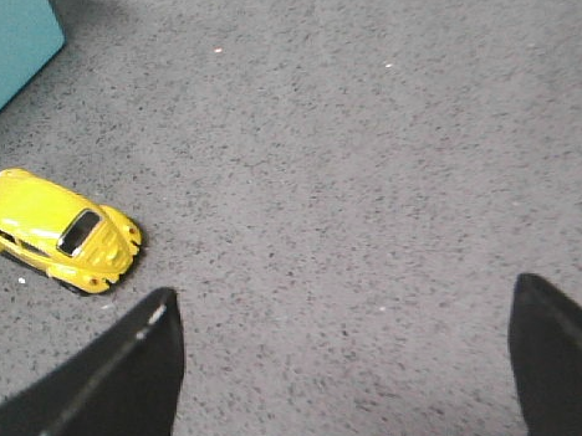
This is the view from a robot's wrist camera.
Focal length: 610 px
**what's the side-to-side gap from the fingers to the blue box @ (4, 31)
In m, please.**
left by 0.223 m

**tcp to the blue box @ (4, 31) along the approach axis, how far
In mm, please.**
around 302 mm

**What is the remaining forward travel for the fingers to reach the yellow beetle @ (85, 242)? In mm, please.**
around 186 mm

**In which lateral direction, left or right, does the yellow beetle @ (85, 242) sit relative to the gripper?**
left

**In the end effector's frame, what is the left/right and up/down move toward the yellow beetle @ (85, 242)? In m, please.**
left by 0.138 m / down by 0.082 m

